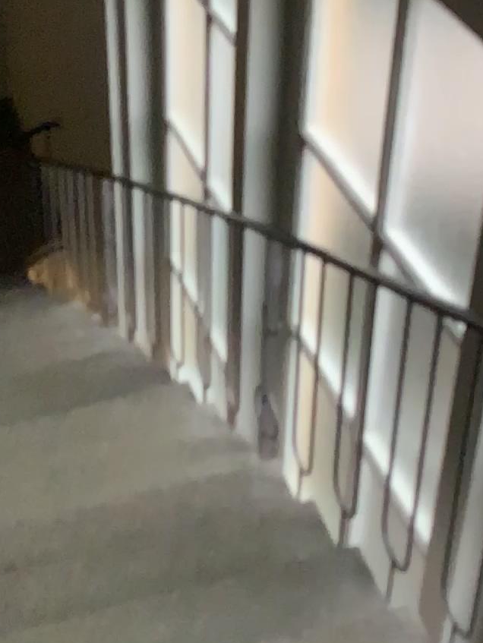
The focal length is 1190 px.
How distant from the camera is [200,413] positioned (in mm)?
4551

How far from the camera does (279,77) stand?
4020mm

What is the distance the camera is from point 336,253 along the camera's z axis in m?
3.83

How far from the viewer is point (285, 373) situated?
3681 mm

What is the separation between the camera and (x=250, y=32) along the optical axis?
415cm

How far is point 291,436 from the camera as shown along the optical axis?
3.72m

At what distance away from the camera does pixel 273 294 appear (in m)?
3.86
